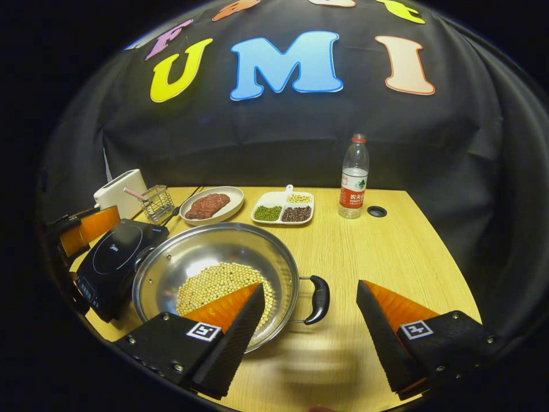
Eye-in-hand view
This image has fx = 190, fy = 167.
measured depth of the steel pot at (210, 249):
13.4 inches.
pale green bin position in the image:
Not in frame.
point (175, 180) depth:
29.8 inches.
